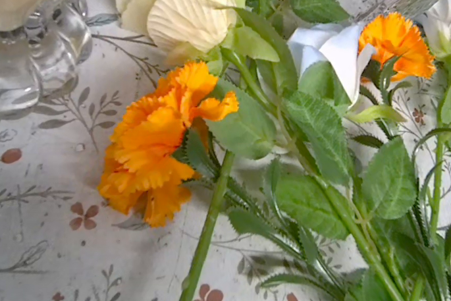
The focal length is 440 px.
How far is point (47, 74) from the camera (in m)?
0.198
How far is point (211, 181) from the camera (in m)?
0.210
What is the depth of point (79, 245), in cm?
18.8
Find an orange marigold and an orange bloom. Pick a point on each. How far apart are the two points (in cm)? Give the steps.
Orange marigold: pixel (145, 173), depth ≈ 17.8 cm
Orange bloom: pixel (392, 33), depth ≈ 29.9 cm
Gap across the image ≈ 14.8 cm
Depth gap = 29.9 - 17.8 = 12.1 cm
Total distance = √(gap across the image² + depth gap²) = √(14.8² + 12.1²) = 19.1 cm
